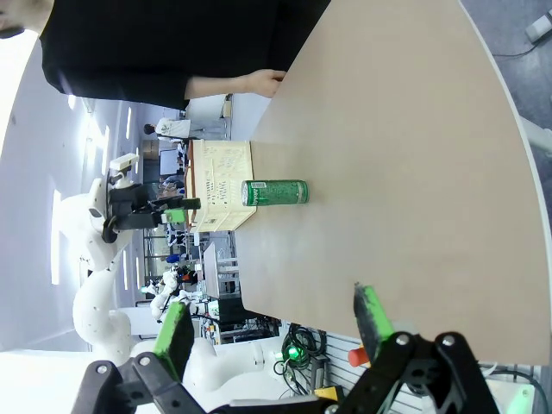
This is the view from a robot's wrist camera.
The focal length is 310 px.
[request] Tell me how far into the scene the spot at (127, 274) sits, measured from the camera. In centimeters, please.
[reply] Measured from the camera, the spot at (127, 274) is 478.2 cm away.
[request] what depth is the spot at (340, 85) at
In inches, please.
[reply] Measured from the camera, the spot at (340, 85) is 20.4 in away.
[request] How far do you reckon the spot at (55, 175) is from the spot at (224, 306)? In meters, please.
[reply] Measured in 3D, the distance from the spot at (55, 175) to the spot at (224, 306) is 2.635 m.
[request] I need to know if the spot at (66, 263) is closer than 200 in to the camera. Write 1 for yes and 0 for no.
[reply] 1
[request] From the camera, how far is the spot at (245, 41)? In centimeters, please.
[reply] The spot at (245, 41) sits 73.6 cm from the camera.
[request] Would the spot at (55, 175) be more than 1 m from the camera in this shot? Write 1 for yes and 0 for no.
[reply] 1
